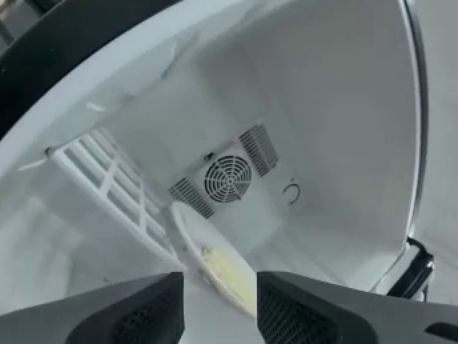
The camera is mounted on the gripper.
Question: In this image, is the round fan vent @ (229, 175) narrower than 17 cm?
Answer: Yes

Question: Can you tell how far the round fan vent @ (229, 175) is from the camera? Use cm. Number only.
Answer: 32.0

